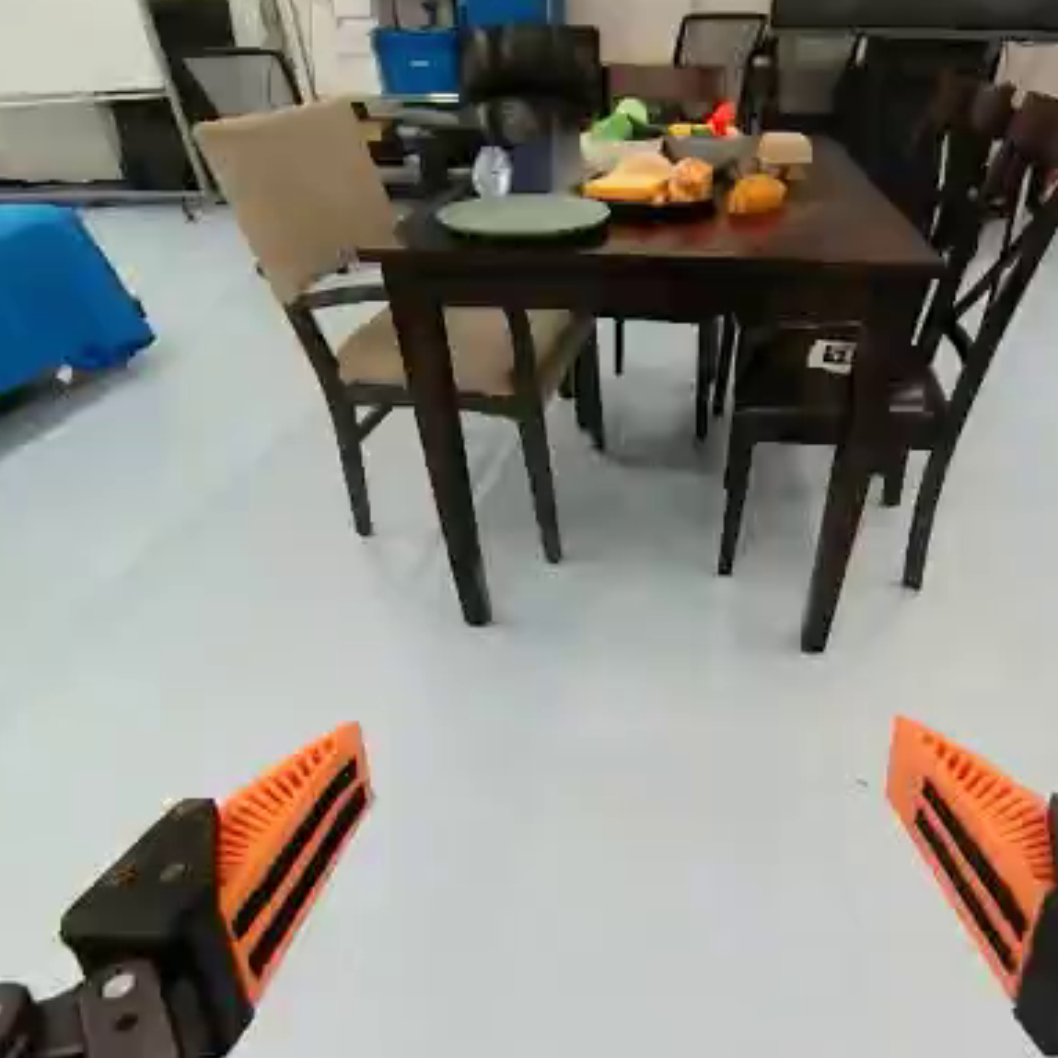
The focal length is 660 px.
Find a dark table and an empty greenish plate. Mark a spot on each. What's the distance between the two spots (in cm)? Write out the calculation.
Dark table: at (741, 247), depth ≈ 86.3 cm
Empty greenish plate: at (526, 214), depth ≈ 93.7 cm
Gap across the image ≈ 30.6 cm
Depth gap = 93.7 - 86.3 = 7.4 cm
Total distance = √(gap across the image² + depth gap²) = √(30.6² + 7.4²) = 31.5 cm
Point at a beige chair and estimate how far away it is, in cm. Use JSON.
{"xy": [305, 194], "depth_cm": 117.3}
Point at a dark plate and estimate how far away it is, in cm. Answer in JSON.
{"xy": [672, 211], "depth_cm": 101.3}
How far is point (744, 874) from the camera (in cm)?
93.4
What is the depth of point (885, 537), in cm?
151.4
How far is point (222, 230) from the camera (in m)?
3.897
